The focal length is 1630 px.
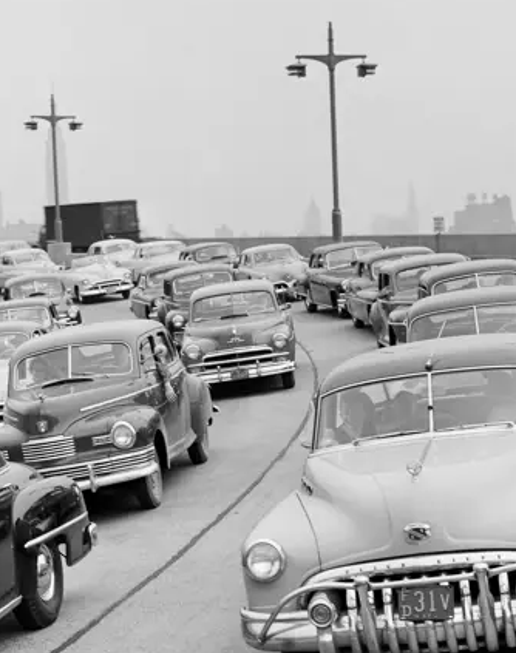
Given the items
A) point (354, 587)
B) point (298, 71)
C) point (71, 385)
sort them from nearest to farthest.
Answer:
1. point (354, 587)
2. point (71, 385)
3. point (298, 71)

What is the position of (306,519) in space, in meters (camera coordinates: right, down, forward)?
(0.25, 0.99, 8.35)

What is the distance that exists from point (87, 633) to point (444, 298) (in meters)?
9.00

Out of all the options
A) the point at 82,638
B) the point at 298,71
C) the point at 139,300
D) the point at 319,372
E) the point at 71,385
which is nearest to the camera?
the point at 82,638

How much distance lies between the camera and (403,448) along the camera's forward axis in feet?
29.6

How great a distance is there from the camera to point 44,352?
16.0m

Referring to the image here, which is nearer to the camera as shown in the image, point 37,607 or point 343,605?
point 343,605

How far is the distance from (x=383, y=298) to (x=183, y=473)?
10.6 m

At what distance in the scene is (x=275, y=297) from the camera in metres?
24.7

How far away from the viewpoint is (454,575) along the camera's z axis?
7696 millimetres

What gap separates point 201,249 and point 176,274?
1131 centimetres

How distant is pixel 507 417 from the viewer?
367 inches

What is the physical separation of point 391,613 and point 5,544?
2.95 m

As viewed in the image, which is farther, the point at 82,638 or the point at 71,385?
the point at 71,385

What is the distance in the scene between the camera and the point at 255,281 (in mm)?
25312

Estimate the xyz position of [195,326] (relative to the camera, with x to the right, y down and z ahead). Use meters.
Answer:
(-0.93, 0.00, 24.09)

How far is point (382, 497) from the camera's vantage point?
26.9 ft

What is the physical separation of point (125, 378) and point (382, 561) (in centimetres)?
787

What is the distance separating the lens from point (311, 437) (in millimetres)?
9609

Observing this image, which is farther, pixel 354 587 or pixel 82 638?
pixel 82 638

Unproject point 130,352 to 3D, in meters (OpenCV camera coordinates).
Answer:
(-1.23, 0.25, 15.76)

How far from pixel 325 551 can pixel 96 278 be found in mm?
41685

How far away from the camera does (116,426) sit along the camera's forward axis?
14.5m
